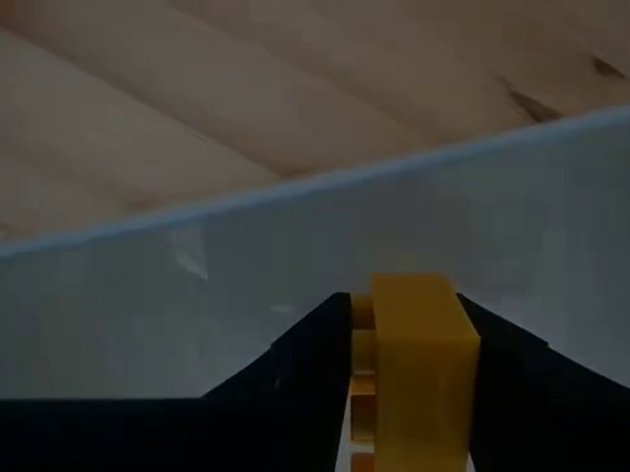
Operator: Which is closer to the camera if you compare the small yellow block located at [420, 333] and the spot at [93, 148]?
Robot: small yellow block located at [420, 333]
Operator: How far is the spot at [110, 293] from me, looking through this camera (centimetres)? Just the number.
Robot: 14.0
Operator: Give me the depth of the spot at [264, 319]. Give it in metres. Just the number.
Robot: 0.133
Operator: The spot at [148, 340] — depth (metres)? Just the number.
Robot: 0.142
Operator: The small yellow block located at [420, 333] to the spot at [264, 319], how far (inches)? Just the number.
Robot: 2.6
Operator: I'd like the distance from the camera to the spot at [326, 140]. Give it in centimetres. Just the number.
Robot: 12.1
